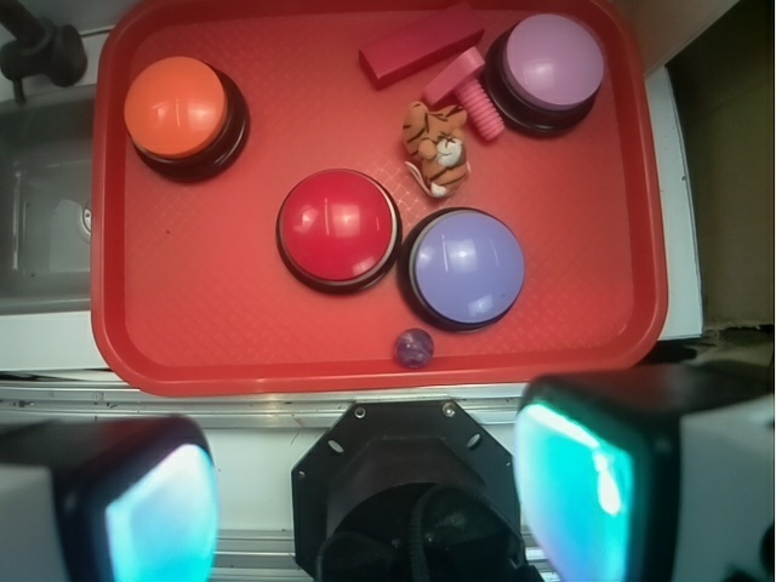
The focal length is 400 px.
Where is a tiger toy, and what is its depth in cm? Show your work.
Location: (432, 133)
Edges: (433, 112), (439, 196)
Size in the image = √((439 - 433)² + (196 - 112)²) = 84 px
Physical size ≈ 5.7 cm
Depth = focal length × physical size / size in the image = 400 × 5.7 / 84 = 27.1 cm
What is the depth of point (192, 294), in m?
0.287
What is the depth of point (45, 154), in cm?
29.2
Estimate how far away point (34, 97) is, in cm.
29.4
